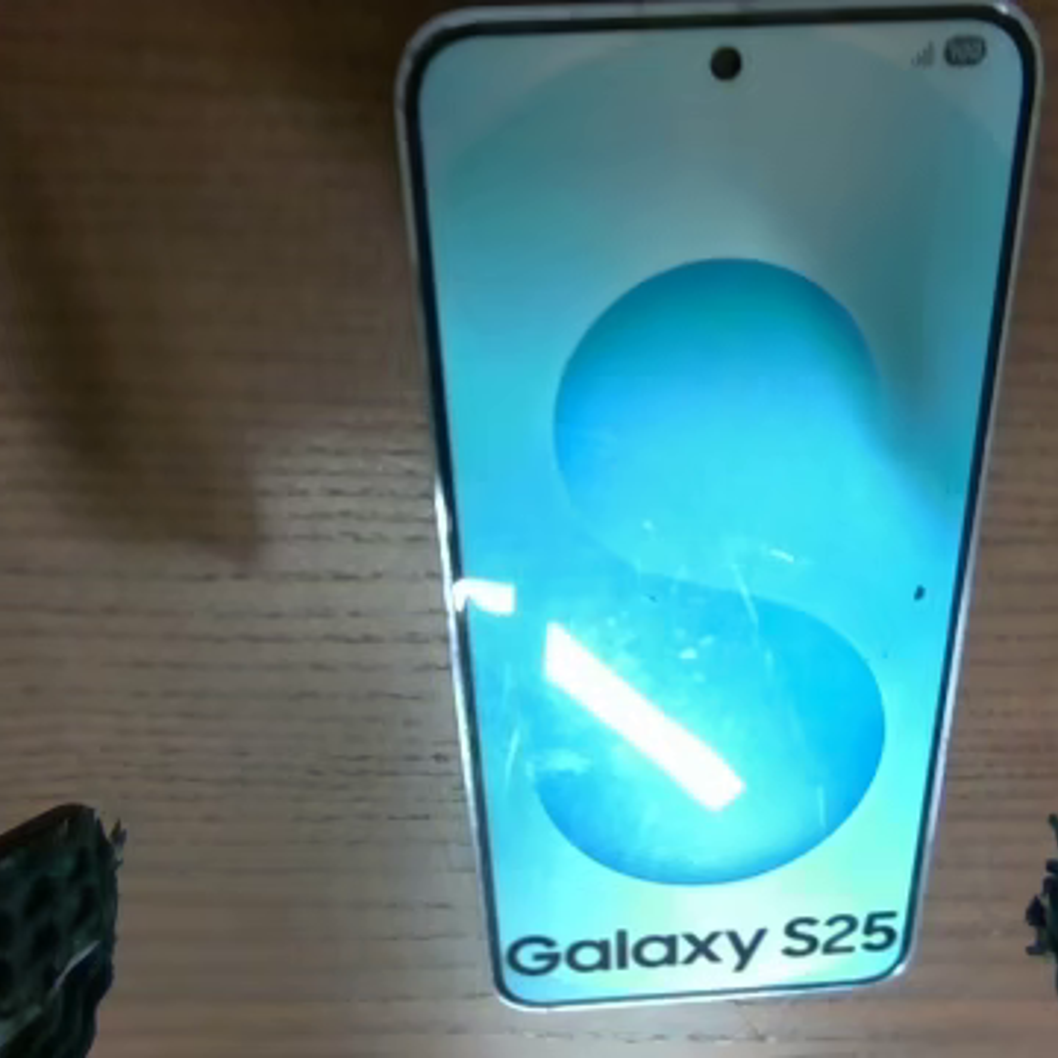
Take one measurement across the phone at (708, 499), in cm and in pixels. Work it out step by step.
Actual size ~ 6.8 cm
Endpoints: (438, 512), (976, 488)
Size in the image = sqrt((976 - 438)**2 + (512 - 488)**2) = 539 px
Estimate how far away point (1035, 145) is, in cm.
11.3
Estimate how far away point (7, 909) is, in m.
0.07
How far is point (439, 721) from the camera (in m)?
0.14
